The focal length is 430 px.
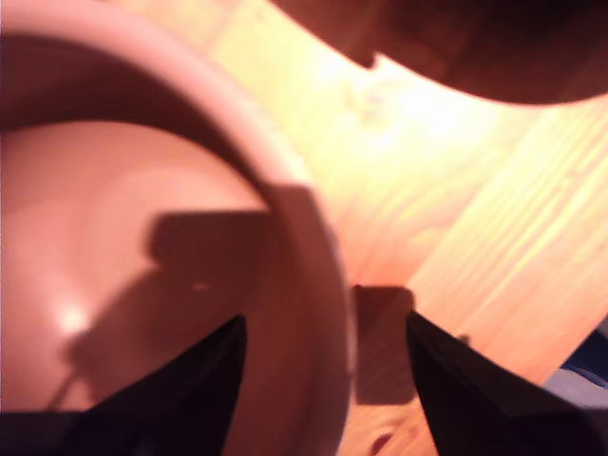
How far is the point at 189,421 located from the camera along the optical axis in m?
0.090

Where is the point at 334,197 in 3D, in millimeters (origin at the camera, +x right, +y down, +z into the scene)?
(12, -13, 186)

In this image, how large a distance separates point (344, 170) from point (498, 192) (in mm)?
66

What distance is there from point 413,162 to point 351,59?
0.049m

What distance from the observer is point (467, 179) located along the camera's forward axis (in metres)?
0.182

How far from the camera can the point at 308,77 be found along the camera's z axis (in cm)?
17.6

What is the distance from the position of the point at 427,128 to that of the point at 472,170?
2.6 centimetres

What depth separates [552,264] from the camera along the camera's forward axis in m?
0.187

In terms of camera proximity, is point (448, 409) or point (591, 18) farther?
point (591, 18)

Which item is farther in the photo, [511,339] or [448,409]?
[511,339]

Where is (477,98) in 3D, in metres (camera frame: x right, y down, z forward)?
(0.069, -0.052, 0.175)

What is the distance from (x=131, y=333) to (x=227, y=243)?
61 millimetres

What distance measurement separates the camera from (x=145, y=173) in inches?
7.23

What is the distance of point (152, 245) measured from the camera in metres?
0.187

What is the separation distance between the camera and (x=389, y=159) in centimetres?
18.1

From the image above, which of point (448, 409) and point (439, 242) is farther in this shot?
point (439, 242)

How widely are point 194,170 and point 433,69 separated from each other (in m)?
0.106

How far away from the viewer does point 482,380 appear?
0.089 metres

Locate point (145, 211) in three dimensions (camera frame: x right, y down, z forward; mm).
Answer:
(-69, -6, 184)

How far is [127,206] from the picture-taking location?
0.183 meters

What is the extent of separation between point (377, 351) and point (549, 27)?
0.499ft
